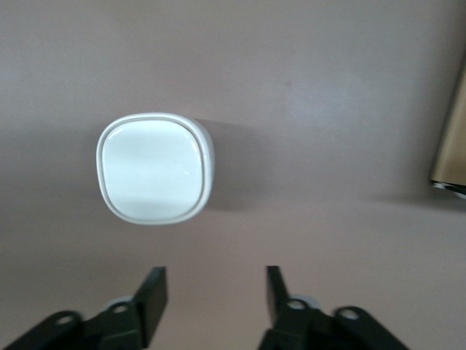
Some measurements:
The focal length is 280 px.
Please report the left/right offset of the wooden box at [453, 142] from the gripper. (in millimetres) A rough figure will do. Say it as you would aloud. Right three hundred thirty-nine millimetres.
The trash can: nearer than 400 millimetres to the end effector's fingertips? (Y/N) Y.
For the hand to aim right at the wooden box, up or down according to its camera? Up.
